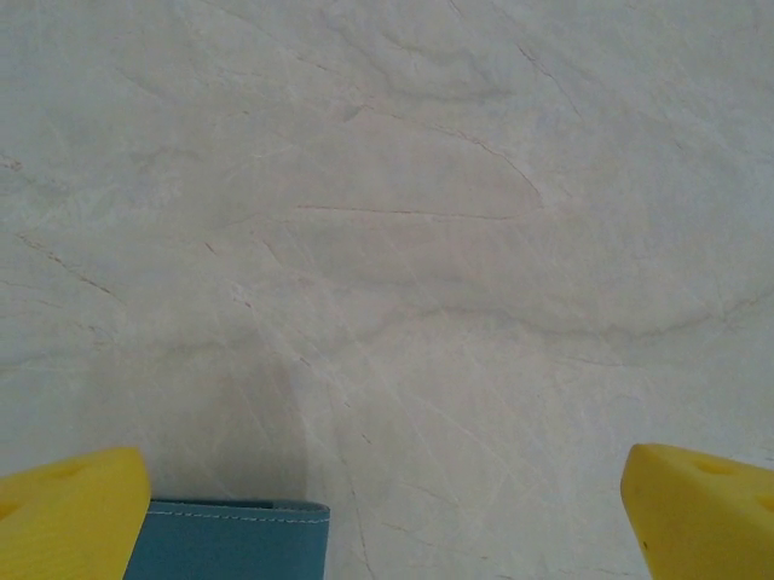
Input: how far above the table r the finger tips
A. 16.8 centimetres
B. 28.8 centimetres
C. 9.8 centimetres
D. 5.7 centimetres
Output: C.
